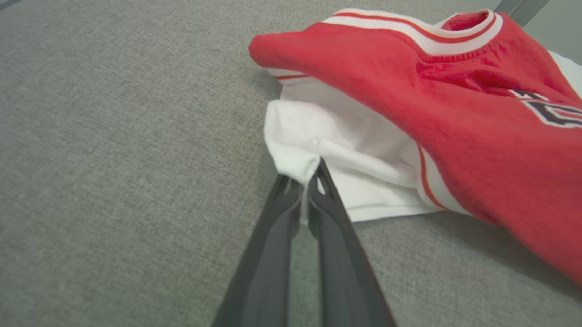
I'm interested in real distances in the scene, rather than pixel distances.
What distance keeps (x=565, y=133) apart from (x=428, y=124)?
6.0cm

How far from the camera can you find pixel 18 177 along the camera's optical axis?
108 mm

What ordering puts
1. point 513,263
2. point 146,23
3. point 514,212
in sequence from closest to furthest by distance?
point 514,212
point 513,263
point 146,23

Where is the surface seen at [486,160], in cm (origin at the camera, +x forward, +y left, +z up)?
(9.2, -7.3, 0.1)

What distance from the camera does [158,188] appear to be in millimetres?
115

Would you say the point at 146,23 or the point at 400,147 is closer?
the point at 400,147

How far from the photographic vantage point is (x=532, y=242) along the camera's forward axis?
0.10m

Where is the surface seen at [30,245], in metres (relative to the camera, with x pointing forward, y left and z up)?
(0.100, 0.104, -0.033)

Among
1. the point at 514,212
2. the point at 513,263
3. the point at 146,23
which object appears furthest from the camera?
the point at 146,23

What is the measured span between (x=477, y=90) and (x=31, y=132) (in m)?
0.26

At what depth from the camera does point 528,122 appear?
0.343ft

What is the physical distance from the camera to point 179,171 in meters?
0.12

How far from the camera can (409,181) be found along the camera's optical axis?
4.81 inches

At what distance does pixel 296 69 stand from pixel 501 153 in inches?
3.68

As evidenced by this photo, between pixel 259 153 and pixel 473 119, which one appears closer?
pixel 473 119

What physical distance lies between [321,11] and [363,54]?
109mm

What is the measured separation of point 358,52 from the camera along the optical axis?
0.378 feet

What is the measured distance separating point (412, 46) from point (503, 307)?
140 mm

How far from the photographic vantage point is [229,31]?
0.549 ft

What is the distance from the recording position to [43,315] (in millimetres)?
92

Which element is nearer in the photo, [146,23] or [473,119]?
[473,119]

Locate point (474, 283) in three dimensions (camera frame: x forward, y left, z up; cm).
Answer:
(11.8, -8.6, -5.7)

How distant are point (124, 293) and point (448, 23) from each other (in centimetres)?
24.4
